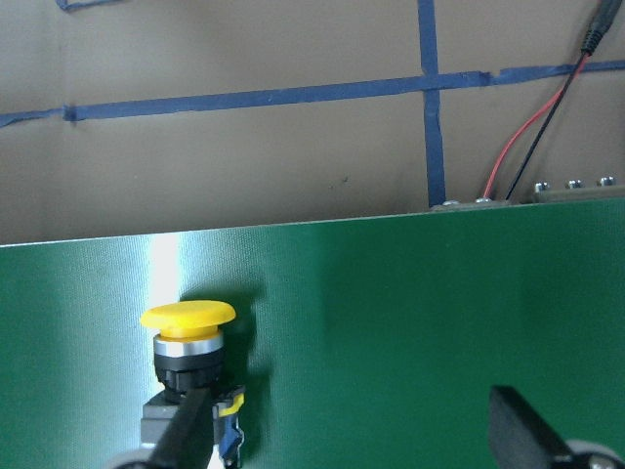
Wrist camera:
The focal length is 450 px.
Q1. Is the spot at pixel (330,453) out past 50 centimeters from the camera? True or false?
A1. false

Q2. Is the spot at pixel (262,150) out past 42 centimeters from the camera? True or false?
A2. false

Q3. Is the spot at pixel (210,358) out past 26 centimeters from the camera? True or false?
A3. false

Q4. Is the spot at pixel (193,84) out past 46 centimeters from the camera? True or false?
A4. false

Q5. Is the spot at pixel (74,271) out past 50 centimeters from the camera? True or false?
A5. false

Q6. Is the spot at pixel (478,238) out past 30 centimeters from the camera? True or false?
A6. false

